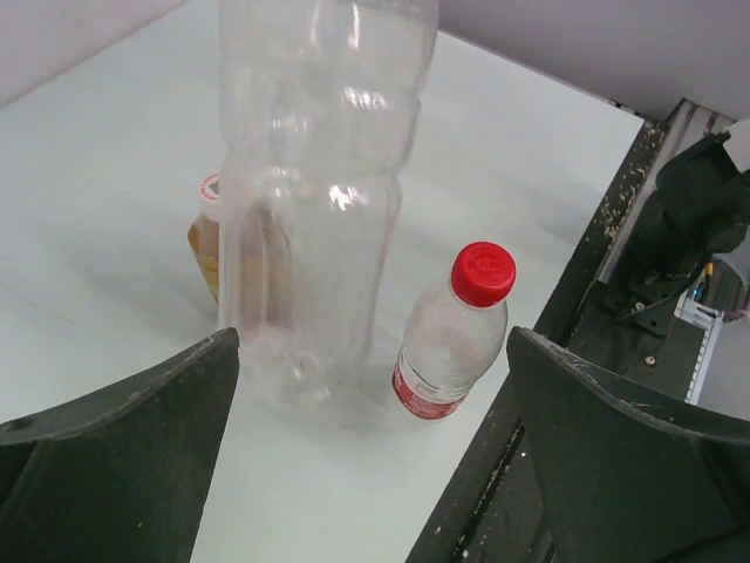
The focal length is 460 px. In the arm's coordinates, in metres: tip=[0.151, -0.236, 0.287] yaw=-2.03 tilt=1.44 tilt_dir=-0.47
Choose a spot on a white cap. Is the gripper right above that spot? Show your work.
White cap: at (209, 188)
Where the gripper would land: (360, 480)
Error right in the picture ≈ -0.104 m
Error up in the picture ≈ 0.150 m
Picture right, in the arm's axes = (cos(yaw), sin(yaw)) = (cos(-2.03), sin(-2.03)) = (-0.443, -0.896)
Picture up, in the arm's axes = (-sin(yaw), cos(yaw)) = (0.896, -0.443)
Move = error right * picture right + error up * picture up = -0.104 * (-0.443, -0.896) + 0.150 * (0.896, -0.443) = (0.180, 0.027) m
New position = tip + move = (0.151, -0.236) + (0.180, 0.027) = (0.331, -0.209) m
Length of the move = sqrt(0.180^2 + 0.027^2) = 0.182 m
Lined up (within 0.02 m)? 0.182 >= 0.02, so no
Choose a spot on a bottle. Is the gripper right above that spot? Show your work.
Bottle: at (457, 325)
Where the gripper would land: (360, 480)
Error right in the picture ≈ 0.051 m
Error up in the picture ≈ 0.051 m
Picture right, in the arm's axes = (cos(yaw), sin(yaw)) = (cos(-2.03), sin(-2.03)) = (-0.443, -0.896)
Picture up, in the arm's axes = (-sin(yaw), cos(yaw)) = (0.896, -0.443)
Move = error right * picture right + error up * picture up = 0.051 * (-0.443, -0.896) + 0.051 * (0.896, -0.443) = (0.023, -0.068) m
New position = tip + move = (0.151, -0.236) + (0.023, -0.068) = (0.174, -0.304) m
Length of the move = sqrt(0.023^2 + (-0.068)^2) = 0.072 m
Lined up (within 0.02 m)? 0.072 >= 0.02, so no
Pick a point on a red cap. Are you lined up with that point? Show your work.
Red cap: at (483, 276)
Where the gripper would land: (360, 480)
Error right in the picture ≈ 0.057 m
Error up in the picture ≈ 0.061 m
Picture right, in the arm's axes = (cos(yaw), sin(yaw)) = (cos(-2.03), sin(-2.03)) = (-0.443, -0.896)
Picture up, in the arm's axes = (-sin(yaw), cos(yaw)) = (0.896, -0.443)
Move = error right * picture right + error up * picture up = 0.057 * (-0.443, -0.896) + 0.061 * (0.896, -0.443) = (0.029, -0.078) m
New position = tip + move = (0.151, -0.236) + (0.029, -0.078) = (0.180, -0.314) m
Length of the move = sqrt(0.029^2 + (-0.078)^2) = 0.083 m
Lined up (within 0.02 m)? 0.083 >= 0.02, so no
